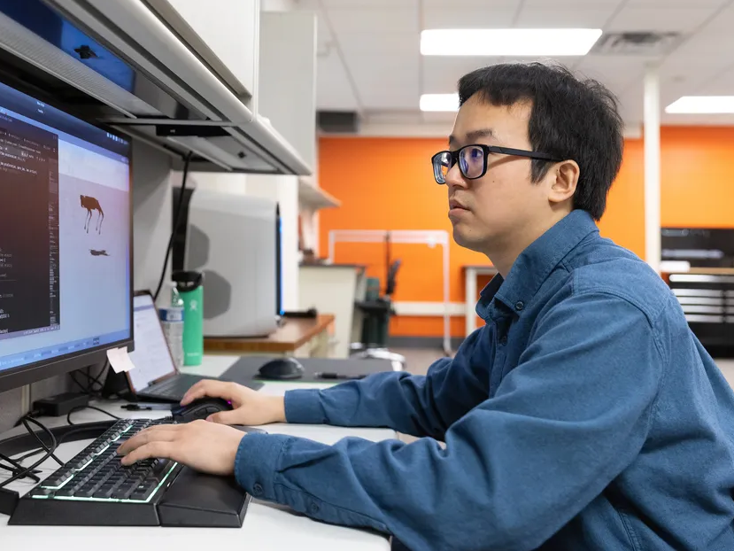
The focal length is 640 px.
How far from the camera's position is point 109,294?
3.34 ft

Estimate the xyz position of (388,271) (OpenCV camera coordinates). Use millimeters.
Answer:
(242, -48, 7491)

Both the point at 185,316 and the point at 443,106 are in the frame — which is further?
the point at 443,106

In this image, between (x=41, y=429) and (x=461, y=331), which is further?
(x=461, y=331)

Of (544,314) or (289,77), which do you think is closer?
(544,314)

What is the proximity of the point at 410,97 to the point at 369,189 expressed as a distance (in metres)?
1.57

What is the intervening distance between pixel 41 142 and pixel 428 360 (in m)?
5.96

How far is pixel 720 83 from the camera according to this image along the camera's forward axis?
5.89 meters

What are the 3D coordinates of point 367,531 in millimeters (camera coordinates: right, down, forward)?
(0, 256, 641)

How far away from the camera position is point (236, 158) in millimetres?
1620

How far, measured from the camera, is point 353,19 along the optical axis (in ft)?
14.2

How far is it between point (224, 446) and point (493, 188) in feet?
1.75

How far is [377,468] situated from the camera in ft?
2.12

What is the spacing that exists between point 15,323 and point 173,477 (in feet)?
0.87

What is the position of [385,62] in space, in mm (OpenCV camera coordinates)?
(150, -1766, 5272)

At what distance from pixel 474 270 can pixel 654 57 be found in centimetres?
292

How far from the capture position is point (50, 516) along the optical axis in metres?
0.62

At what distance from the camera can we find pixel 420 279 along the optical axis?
770 cm

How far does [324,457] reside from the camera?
26.3 inches

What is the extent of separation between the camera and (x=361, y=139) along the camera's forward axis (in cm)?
767

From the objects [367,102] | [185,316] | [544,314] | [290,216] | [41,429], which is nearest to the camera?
[544,314]

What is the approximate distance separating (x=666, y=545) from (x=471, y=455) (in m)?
0.27

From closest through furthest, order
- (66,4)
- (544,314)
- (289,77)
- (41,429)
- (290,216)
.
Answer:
(66,4)
(544,314)
(41,429)
(289,77)
(290,216)
